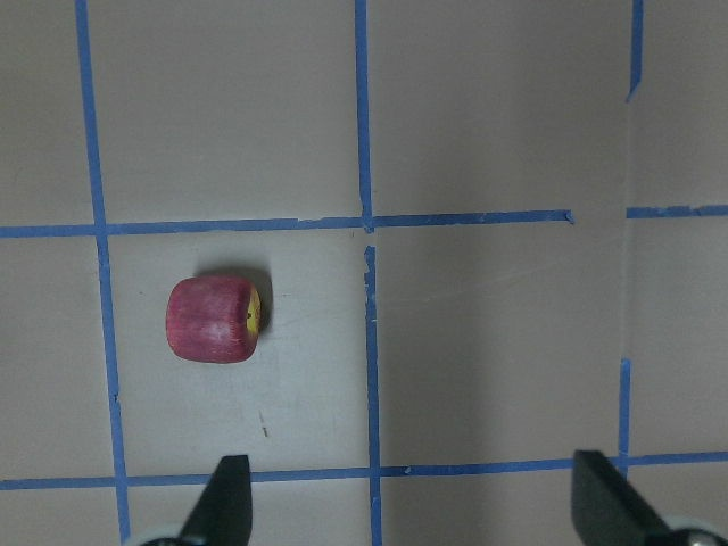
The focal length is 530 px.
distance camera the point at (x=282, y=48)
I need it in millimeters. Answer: 454 mm
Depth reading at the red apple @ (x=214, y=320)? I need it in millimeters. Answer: 427 mm
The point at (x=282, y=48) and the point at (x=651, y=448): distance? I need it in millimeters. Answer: 506 mm
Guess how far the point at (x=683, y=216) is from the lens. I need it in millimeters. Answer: 481 mm
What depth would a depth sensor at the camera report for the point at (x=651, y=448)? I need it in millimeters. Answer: 508 mm
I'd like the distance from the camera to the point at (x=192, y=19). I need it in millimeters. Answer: 449 mm
